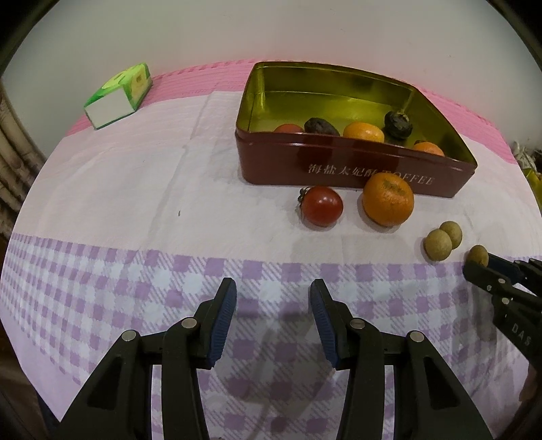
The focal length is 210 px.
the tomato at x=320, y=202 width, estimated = 3cm
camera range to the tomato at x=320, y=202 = 13cm
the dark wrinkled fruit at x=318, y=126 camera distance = 15cm
